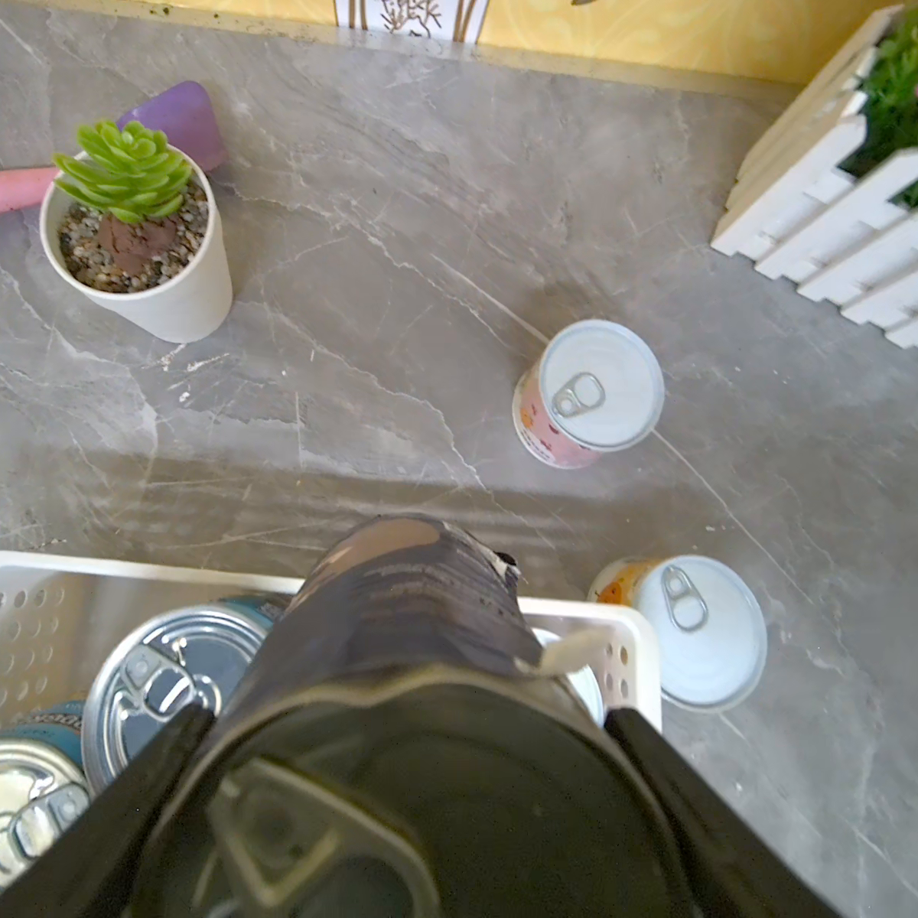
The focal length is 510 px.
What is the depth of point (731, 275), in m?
0.396
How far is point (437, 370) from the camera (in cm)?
36.5
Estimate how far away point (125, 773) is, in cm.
7.6
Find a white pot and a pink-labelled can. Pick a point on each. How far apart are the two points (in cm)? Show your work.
White pot: pixel (178, 310), depth ≈ 30.1 cm
Pink-labelled can: pixel (591, 393), depth ≈ 30.4 cm
Offset in the image plane ≈ 24.8 cm
Depth offset = 30.4 - 30.1 = 0.3 cm
Straight-line distance = √(offset in the image plane² + depth offset²) = √(24.8² + 0.3²) = 24.8 cm
